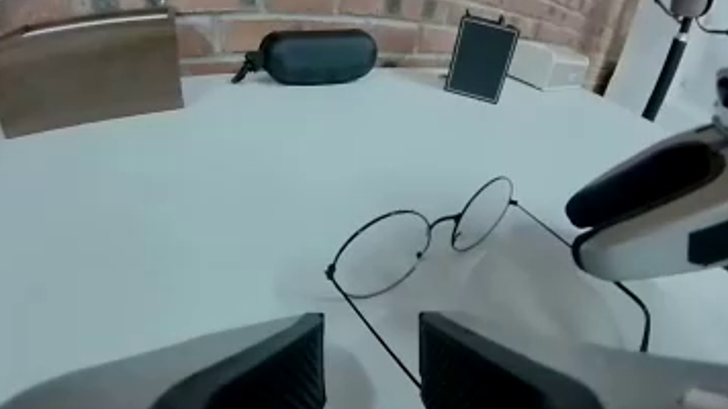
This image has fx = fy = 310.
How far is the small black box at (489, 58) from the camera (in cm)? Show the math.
Physical span ≈ 8.2 cm
Edge pixels: (455, 50), (509, 64)
Span in the image = sqrt((509 - 455)^2 + (64 - 50)^2) = 56 px
Depth = focal length * physical span / span in the image = 310 * 8.2 / 56 = 45.4 cm
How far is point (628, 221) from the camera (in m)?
0.120
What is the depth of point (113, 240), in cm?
15.4
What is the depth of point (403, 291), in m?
0.167
